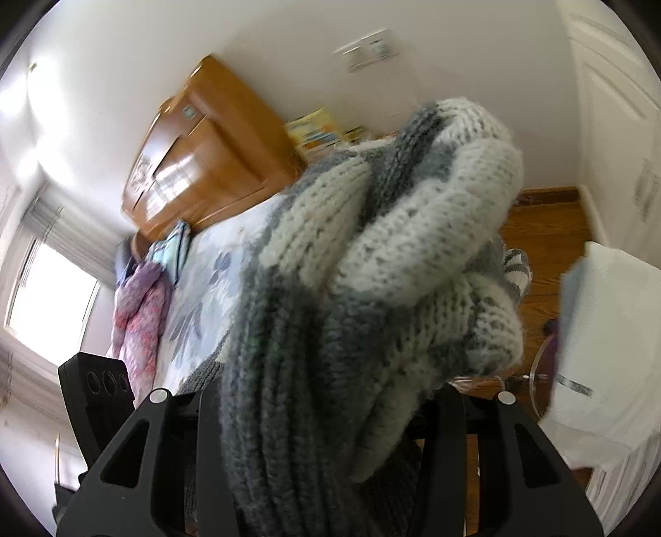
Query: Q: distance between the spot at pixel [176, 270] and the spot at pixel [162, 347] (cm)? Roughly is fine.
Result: 40 centimetres
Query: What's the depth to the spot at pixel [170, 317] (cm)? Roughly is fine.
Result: 103 centimetres
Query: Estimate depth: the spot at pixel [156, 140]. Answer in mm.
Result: 802 millimetres
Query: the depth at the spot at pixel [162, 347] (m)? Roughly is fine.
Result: 0.97 metres
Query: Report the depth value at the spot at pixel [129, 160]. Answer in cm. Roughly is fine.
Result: 112 centimetres
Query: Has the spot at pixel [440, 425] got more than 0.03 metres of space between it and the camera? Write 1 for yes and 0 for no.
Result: 1
